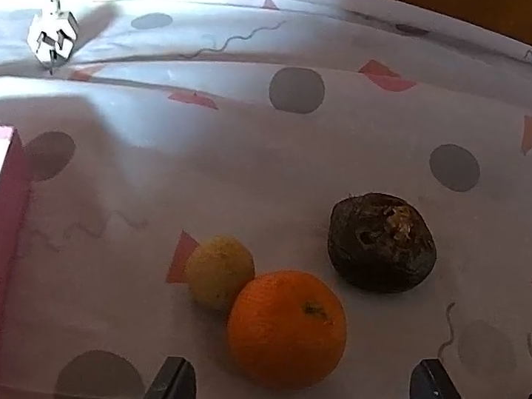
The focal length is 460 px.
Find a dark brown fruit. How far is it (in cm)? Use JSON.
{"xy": [381, 241], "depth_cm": 17.9}
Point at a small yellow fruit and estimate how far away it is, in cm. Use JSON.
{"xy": [220, 271], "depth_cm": 15.5}
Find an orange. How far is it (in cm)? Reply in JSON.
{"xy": [287, 330], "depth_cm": 13.4}
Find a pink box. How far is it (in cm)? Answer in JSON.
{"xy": [2, 249], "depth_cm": 14.2}
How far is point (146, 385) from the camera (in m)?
0.139
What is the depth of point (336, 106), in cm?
24.6
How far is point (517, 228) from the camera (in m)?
0.238
